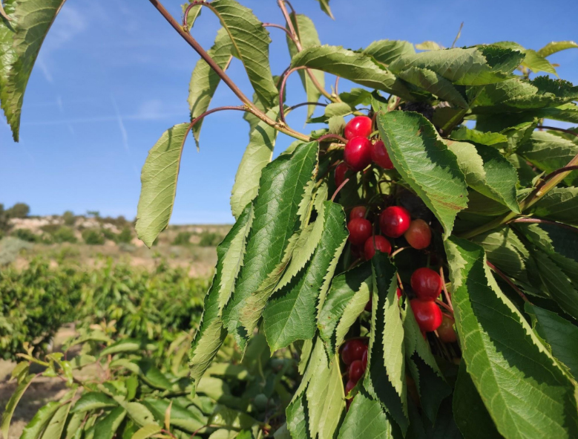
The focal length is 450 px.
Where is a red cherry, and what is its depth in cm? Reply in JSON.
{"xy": [426, 284], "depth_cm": 29.7}
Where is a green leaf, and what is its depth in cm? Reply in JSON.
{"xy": [270, 235], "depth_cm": 27.5}
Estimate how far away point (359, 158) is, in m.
0.31
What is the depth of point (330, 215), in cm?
28.7
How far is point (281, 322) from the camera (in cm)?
27.1
